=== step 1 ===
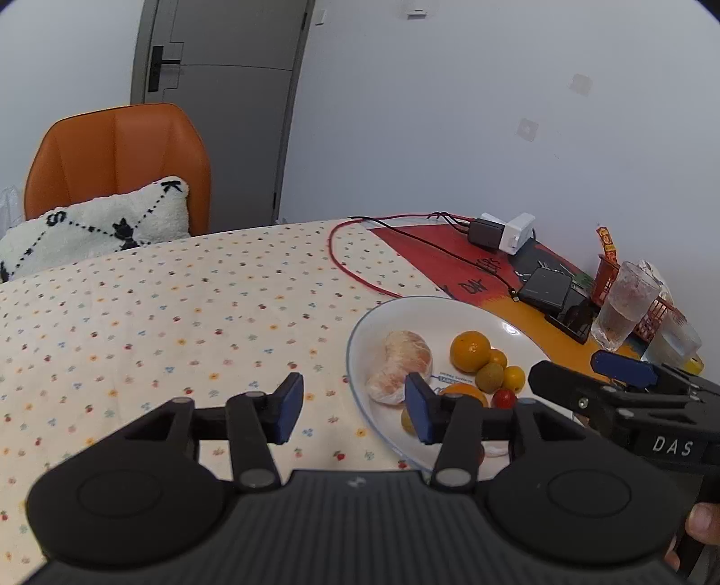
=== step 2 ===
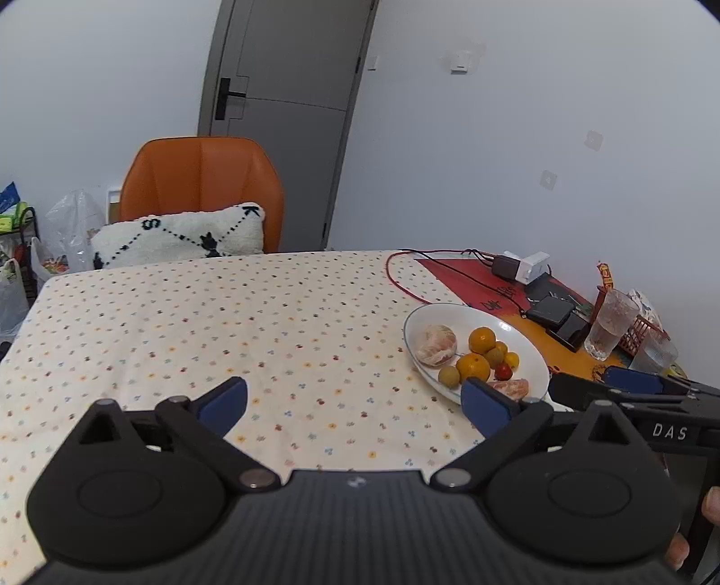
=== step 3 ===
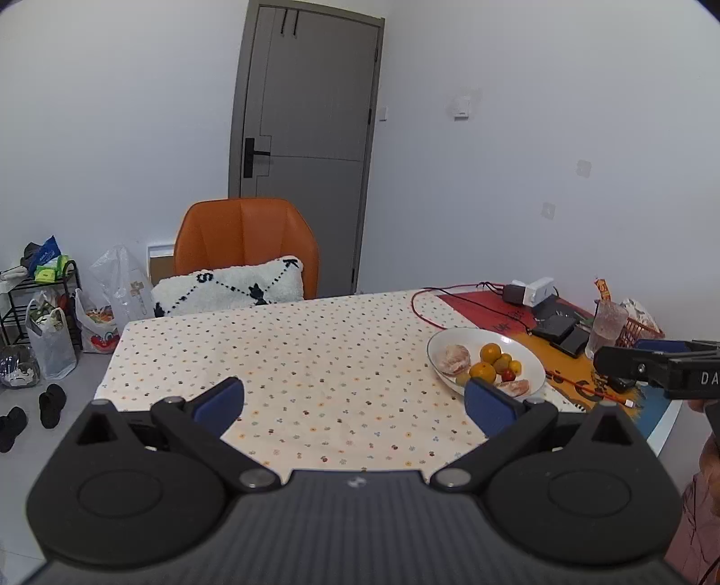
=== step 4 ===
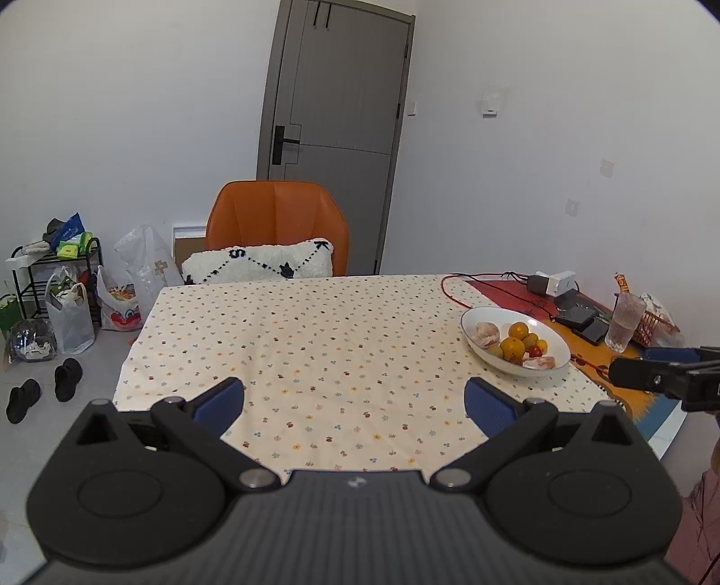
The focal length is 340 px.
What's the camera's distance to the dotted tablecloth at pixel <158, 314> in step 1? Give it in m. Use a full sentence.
The distance from the camera to the dotted tablecloth at pixel <158, 314> in step 1 is 0.286 m.

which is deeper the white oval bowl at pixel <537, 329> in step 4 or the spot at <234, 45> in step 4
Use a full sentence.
Between the white oval bowl at pixel <537, 329> in step 4 and the spot at <234, 45> in step 4, the object deeper in the scene is the spot at <234, 45> in step 4.

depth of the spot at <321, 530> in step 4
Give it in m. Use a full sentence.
The distance from the camera to the spot at <321, 530> in step 4 is 0.046 m.

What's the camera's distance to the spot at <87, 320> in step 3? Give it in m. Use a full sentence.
The range from the camera to the spot at <87, 320> in step 3 is 1.409 m.

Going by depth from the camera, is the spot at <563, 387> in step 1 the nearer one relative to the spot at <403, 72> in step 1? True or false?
True

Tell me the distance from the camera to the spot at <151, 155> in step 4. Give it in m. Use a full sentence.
The distance between the lens and the spot at <151, 155> in step 4 is 1.499 m.

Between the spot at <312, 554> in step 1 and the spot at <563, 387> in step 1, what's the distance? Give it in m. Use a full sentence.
The spot at <563, 387> in step 1 lies at a distance from the spot at <312, 554> in step 1 of about 0.158 m.

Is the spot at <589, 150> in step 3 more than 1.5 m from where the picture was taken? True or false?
False

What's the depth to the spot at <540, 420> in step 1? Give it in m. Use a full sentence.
Along the camera's viewing axis, the spot at <540, 420> in step 1 is 0.083 m out.

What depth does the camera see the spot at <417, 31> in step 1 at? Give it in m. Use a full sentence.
The range from the camera to the spot at <417, 31> in step 1 is 0.855 m.

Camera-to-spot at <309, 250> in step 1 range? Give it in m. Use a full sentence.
The distance from the camera to the spot at <309, 250> in step 1 is 0.437 m.

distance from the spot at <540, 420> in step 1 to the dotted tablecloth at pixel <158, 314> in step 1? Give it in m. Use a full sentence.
Taking depth into account, the spot at <540, 420> in step 1 and the dotted tablecloth at pixel <158, 314> in step 1 are 0.320 m apart.

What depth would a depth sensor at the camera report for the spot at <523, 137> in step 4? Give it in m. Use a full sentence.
The image puts the spot at <523, 137> in step 4 at a depth of 1.101 m.

